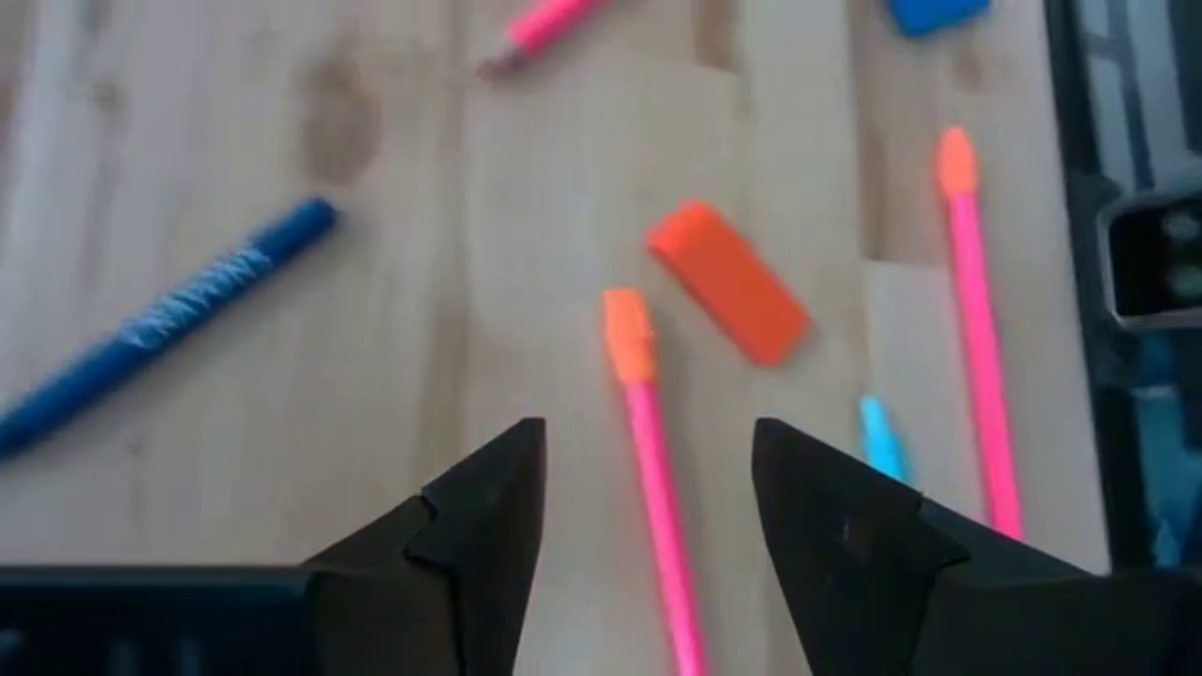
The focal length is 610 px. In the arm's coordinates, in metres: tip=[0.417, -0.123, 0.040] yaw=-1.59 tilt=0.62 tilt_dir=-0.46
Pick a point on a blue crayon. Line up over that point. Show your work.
Blue crayon: pixel (181, 310)
Where the gripper would land: (587, 456)
Gap right in the image ≈ -0.095 m
Gap up in the image ≈ 0.030 m
Image right, in the arm's axes = (cos(yaw), sin(yaw)) = (cos(-1.59), sin(-1.59)) = (-0.019, -1.000)
Image up, in the arm's axes = (-sin(yaw), cos(yaw)) = (1.000, -0.019)
Move = gap right × image right + gap up × image up = -0.095 × (-0.019, -1.000) + 0.030 × (1.000, -0.019) = (0.032, 0.094) m
Goal = tip + move = (0.417, -0.123) + (0.032, 0.094) = (0.449, -0.029) m
Distance to move = √(0.032² + 0.094²) = 0.099 m
Lined up already (within 0.02 m)? 0.099 ≥ 0.02, so no
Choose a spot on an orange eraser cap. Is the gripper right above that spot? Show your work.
Orange eraser cap: pixel (628, 318)
Where the gripper would land: (587, 456)
Gap right in the image ≈ 0.008 m
Gap up in the image ≈ 0.035 m
Image right, in the arm's axes = (cos(yaw), sin(yaw)) = (cos(-1.59), sin(-1.59)) = (-0.019, -1.000)
Image up, in the arm's axes = (-sin(yaw), cos(yaw)) = (1.000, -0.019)
Move = gap right × image right + gap up × image up = 0.008 × (-0.019, -1.000) + 0.035 × (1.000, -0.019) = (0.035, -0.009) m
Goal = tip + move = (0.417, -0.123) + (0.035, -0.009) = (0.452, -0.132) m
Distance to move = √(0.035² + (-0.009)²) = 0.036 m
Lined up (within 0.02 m)? 0.036 ≥ 0.02, so no
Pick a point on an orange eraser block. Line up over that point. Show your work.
Orange eraser block: pixel (695, 243)
Where the gripper would land: (587, 456)
Gap right in the image ≈ 0.029 m
Gap up in the image ≈ 0.059 m
Image right, in the arm's axes = (cos(yaw), sin(yaw)) = (cos(-1.59), sin(-1.59)) = (-0.019, -1.000)
Image up, in the arm's axes = (-sin(yaw), cos(yaw)) = (1.000, -0.019)
Move = gap right × image right + gap up × image up = 0.029 × (-0.019, -1.000) + 0.059 × (1.000, -0.019) = (0.058, -0.030) m
Goal = tip + move = (0.417, -0.123) + (0.058, -0.030) = (0.475, -0.153) m
Distance to move = √(0.058² + (-0.030)²) = 0.065 m
Lined up already (within 0.02 m)? 0.065 ≥ 0.02, so no
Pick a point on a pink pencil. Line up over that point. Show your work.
Pink pencil: pixel (958, 156)
Where the gripper would land: (587, 456)
Gap right in the image ≈ 0.131 m
Gap up in the image ≈ 0.103 m
Image right, in the arm's axes = (cos(yaw), sin(yaw)) = (cos(-1.59), sin(-1.59)) = (-0.019, -1.000)
Image up, in the arm's axes = (-sin(yaw), cos(yaw)) = (1.000, -0.019)
Move = gap right × image right + gap up × image up = 0.131 × (-0.019, -1.000) + 0.103 × (1.000, -0.019) = (0.101, -0.133) m
Goal = tip + move = (0.417, -0.123) + (0.101, -0.133) = (0.518, -0.256) m
Distance to move = √(0.101² + (-0.133)²) = 0.167 m
Lined up already (within 0.02 m)? 0.167 ≥ 0.02, so no
